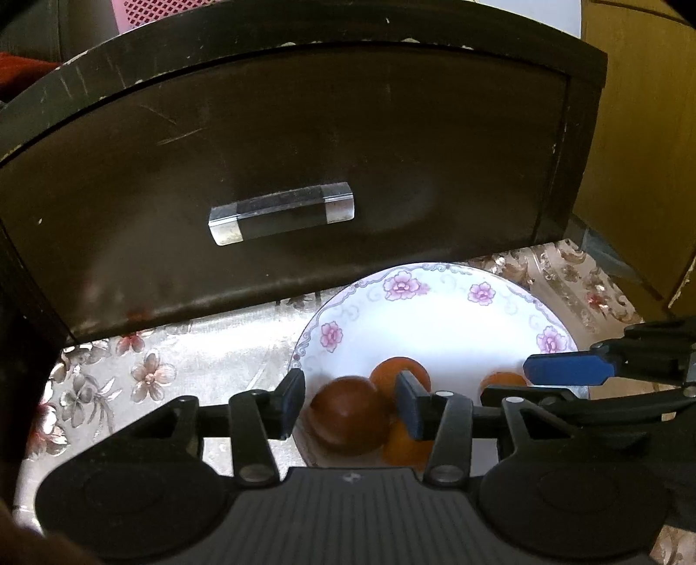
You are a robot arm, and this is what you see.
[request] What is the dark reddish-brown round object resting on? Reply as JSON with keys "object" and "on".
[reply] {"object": "dark reddish-brown round object", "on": "white plate"}
[request] Distance of the spot at (377, 314) relative to the dark reddish-brown fruit located at (350, 415)? Round it.
[reply] 0.09 m
[request] How distant is the spot at (468, 387) from the spot at (291, 338)? Round it.
[reply] 0.13 m
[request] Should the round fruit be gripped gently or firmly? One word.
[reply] Gently
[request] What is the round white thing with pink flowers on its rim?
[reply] A plate
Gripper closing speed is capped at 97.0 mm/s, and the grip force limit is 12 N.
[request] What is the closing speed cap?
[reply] 97.0 mm/s
[request] Given the dark reddish-brown fruit located at (350, 415) and the spot at (377, 314), return the one farther from the camera.
[reply] the spot at (377, 314)
